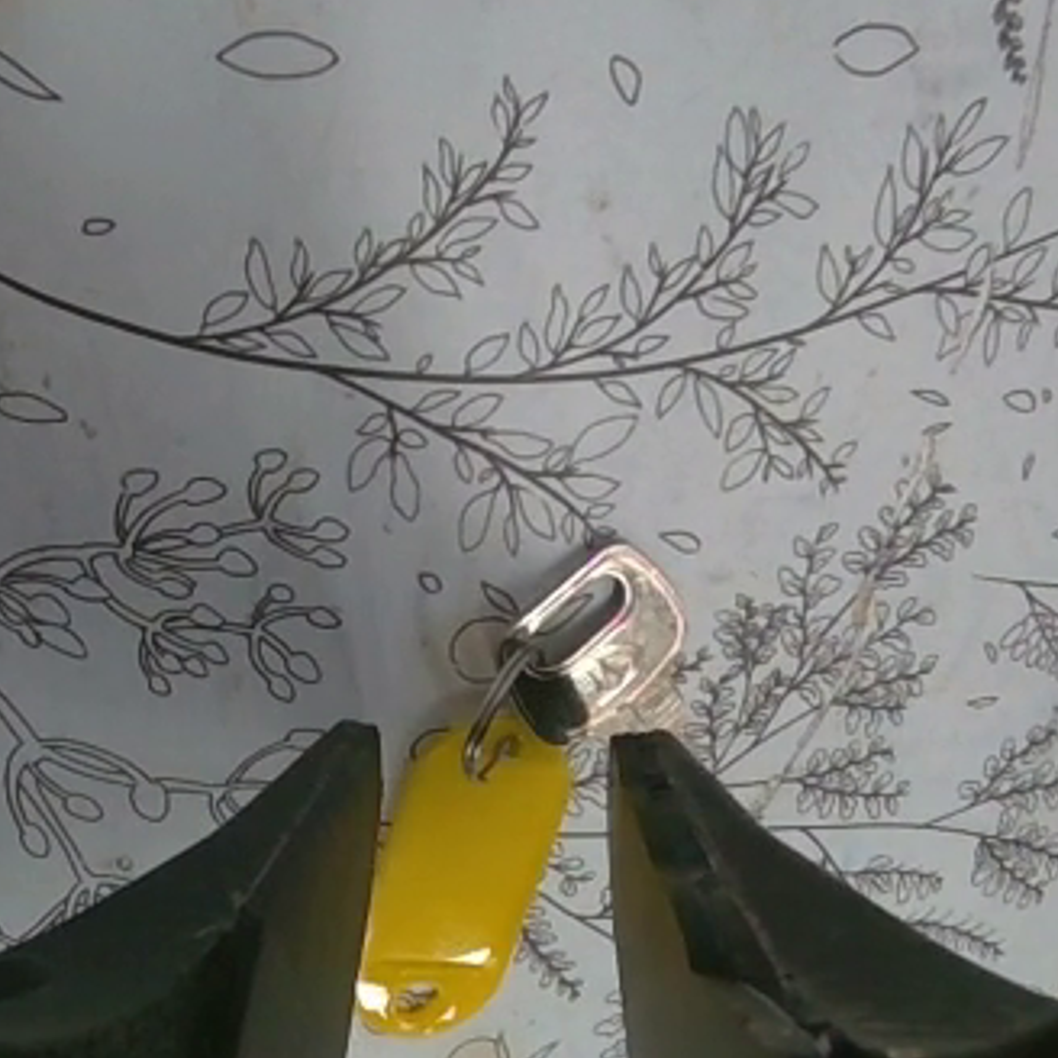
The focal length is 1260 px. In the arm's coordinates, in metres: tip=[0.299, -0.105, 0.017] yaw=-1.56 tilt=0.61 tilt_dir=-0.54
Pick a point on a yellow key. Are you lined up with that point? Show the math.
Yellow key: pixel (453, 853)
Spot straight below the gripper: (471, 733)
Offset right in the image ≈ -0.002 m
Offset up in the image ≈ -0.016 m
Image right, in the arm's axes = (cos(yaw), sin(yaw)) = (cos(-1.56), sin(-1.56)) = (0.011, -1.000)
Image up, in the arm's axes = (-sin(yaw), cos(yaw)) = (1.000, 0.011)
Move = offset right × image right + offset up × image up = -0.002 × (0.011, -1.000) + (-0.016) × (1.000, 0.011) = (-0.016, 0.002) m
Goal = tip + move = (0.299, -0.105) + (-0.016, 0.002) = (0.283, -0.103) m
Length of the move = √((-0.016)² + 0.002²) = 0.016 m
Lined up (within 0.02 m)? 0.016 < 0.02, so yes
